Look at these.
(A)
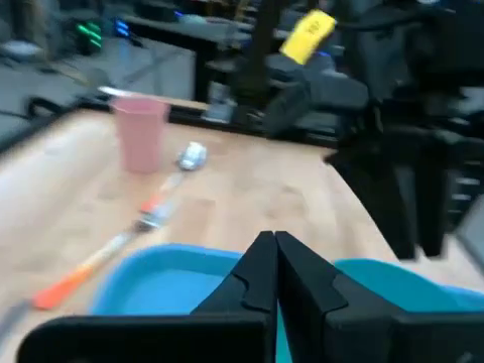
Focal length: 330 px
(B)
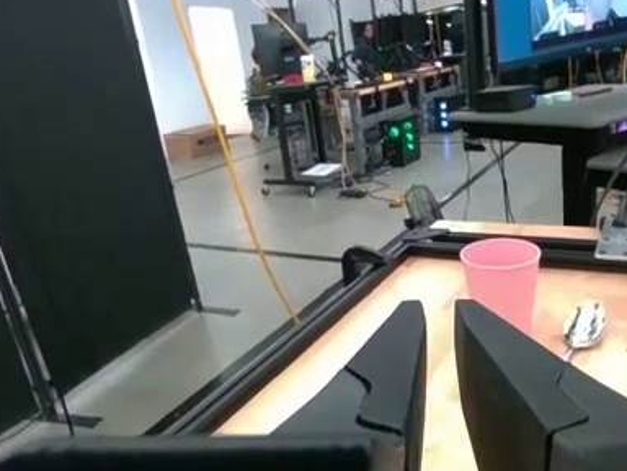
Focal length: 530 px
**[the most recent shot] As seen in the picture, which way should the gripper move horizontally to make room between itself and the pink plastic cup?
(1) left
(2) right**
1

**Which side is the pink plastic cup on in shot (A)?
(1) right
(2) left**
2

